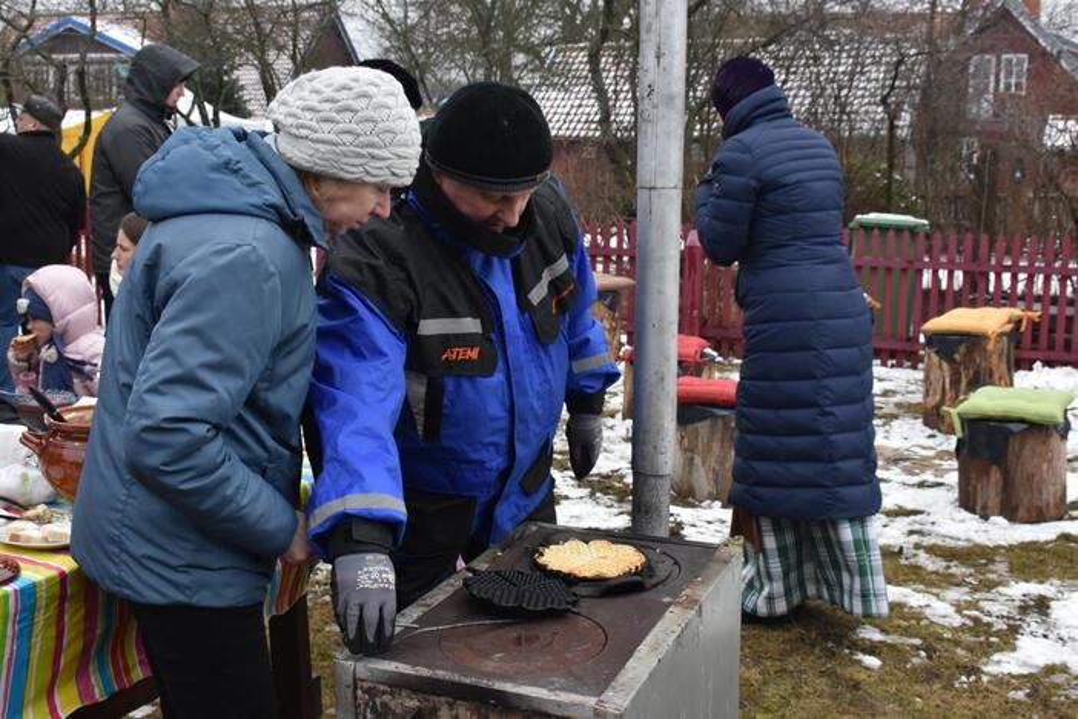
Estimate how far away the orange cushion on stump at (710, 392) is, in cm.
538.3
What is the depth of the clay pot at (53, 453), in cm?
240.2
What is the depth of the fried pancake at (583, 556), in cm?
227.3
